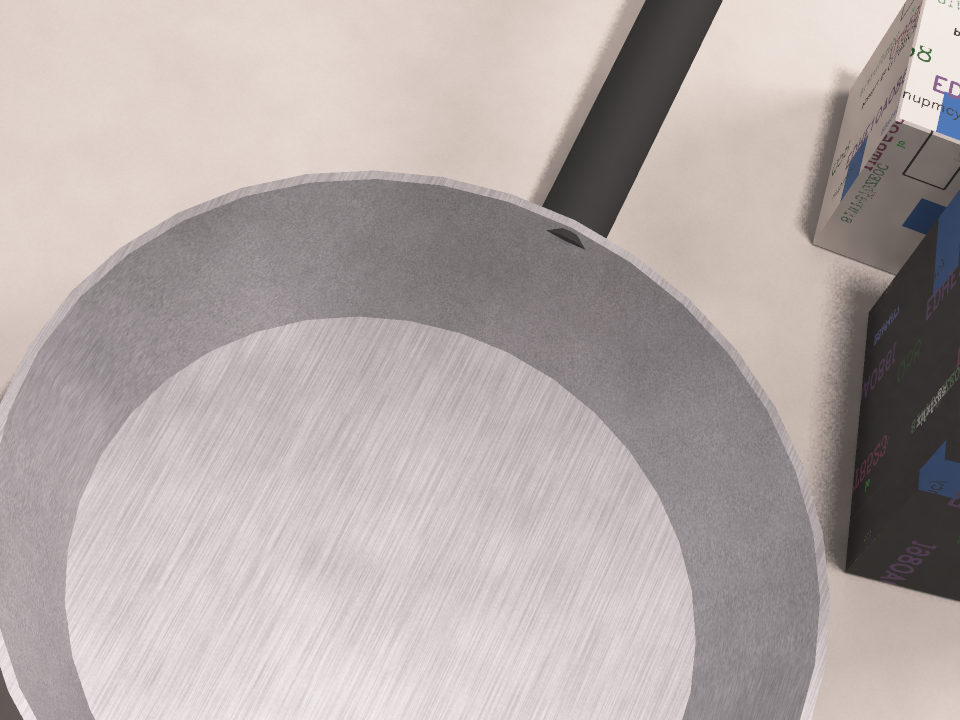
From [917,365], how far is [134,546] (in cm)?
23.8

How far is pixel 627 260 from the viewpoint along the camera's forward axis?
75.8 centimetres

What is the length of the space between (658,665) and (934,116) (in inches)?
7.40

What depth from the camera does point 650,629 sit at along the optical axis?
748 mm

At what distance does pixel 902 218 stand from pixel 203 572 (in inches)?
9.98

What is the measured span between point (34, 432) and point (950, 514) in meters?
0.264

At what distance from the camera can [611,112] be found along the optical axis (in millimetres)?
776

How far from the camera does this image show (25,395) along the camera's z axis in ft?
2.279

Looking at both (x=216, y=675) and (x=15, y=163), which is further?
(x=15, y=163)

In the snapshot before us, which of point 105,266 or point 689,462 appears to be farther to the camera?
point 689,462

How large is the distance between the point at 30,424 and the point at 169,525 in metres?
0.055

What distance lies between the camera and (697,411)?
75.9 cm

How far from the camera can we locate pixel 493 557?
747 mm

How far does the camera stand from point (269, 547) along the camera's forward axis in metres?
0.732

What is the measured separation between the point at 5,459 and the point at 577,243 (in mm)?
185

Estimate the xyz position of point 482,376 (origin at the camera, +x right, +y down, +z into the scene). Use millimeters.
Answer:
(1, 5, 775)

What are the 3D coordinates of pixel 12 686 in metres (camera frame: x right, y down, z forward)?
(-0.120, 0.084, 0.651)

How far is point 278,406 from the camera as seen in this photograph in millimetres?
754

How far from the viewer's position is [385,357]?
0.771m

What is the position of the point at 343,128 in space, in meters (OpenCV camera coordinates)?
(-0.044, -0.074, 0.812)

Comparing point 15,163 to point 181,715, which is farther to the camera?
point 15,163
